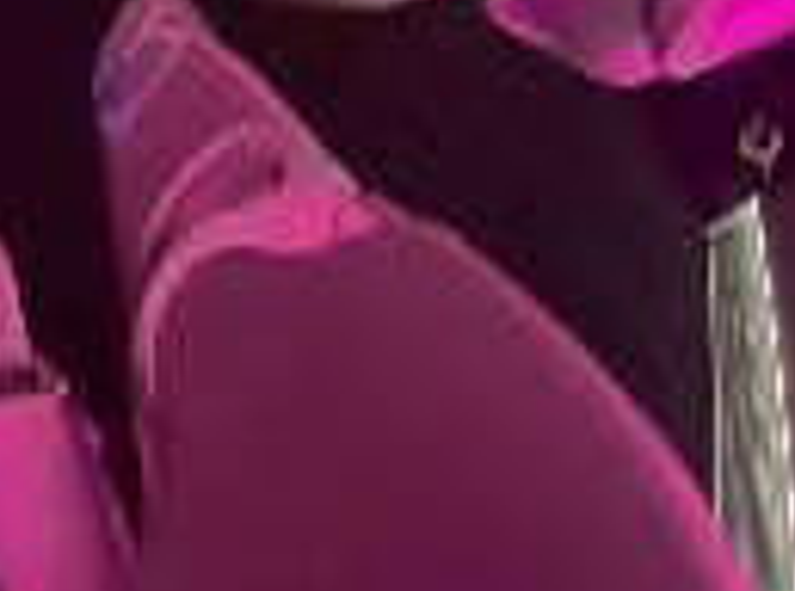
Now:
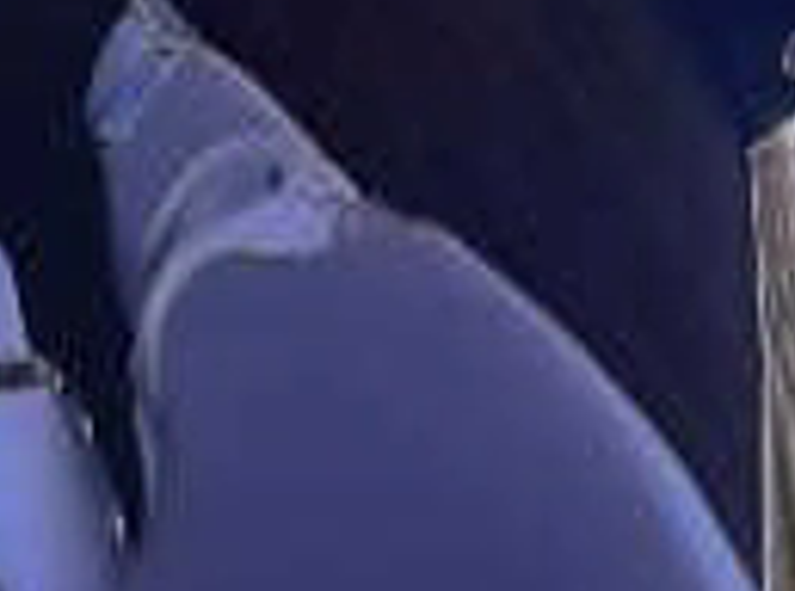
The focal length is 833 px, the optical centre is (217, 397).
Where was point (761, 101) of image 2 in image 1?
[718, 182]
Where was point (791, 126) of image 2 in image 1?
[748, 208]
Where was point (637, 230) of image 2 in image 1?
[591, 310]
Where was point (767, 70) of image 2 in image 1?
[724, 152]
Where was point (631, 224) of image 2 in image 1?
[585, 304]
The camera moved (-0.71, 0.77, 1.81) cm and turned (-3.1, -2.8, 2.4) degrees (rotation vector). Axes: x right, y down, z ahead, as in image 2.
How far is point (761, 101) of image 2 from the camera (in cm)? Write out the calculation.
Same point in image 1: (718, 182)
Lens distortion: too large to triangulate
Estimated depth ≈ 241.4 cm
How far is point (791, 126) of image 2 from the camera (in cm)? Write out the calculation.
Same point in image 1: (748, 208)
Lens distortion: too large to triangulate
Estimated depth ≈ 234.9 cm
